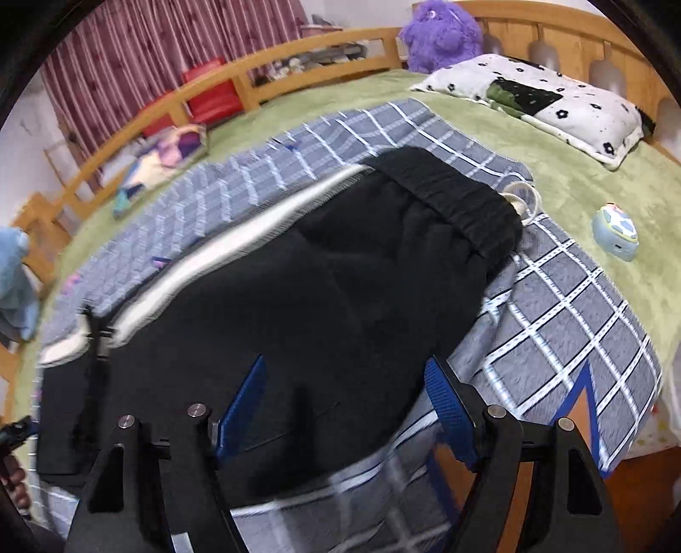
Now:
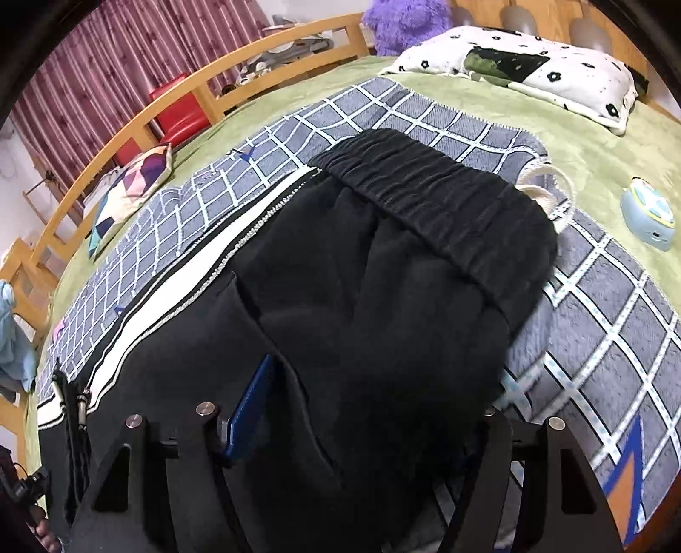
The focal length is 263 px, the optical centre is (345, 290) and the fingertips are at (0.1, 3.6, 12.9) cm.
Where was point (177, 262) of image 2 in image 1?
[233, 223]
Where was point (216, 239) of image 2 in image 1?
[279, 207]
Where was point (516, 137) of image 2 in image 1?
[512, 166]
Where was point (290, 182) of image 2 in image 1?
[350, 173]
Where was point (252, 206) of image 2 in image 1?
[317, 185]
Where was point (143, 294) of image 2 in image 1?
[195, 247]
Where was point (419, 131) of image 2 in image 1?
[440, 150]
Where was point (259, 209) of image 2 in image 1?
[324, 187]
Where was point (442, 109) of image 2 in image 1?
[459, 135]
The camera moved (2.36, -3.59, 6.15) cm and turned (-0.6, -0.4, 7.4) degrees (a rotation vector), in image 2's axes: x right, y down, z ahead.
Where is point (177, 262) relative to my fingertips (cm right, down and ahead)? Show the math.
In image 1: (233, 223)
Lens distortion: too large to triangulate
Estimated depth ≈ 17.8 cm
Right of the camera ≈ -13.4 cm
Down from the camera ≈ -2.2 cm
Offset = (right, down, depth) - fingertips = (-13.4, -2.2, 17.8) - (0.1, 3.6, 12.9) = (-13.5, -5.8, 4.9) cm
Would closing now pinch that exact spot? no
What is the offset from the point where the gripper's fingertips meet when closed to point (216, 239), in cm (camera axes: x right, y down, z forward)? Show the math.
In image 1: (279, 207)
Lens distortion: too large to triangulate
Estimated depth ≈ 16.0 cm
Right of the camera ≈ -8.7 cm
Down from the camera ≈ -3.5 cm
Offset = (right, down, depth) - fingertips = (-8.7, -3.5, 16.0) - (0.1, 3.6, 12.9) = (-8.8, -7.1, 3.1) cm
Would closing now pinch that exact spot? no
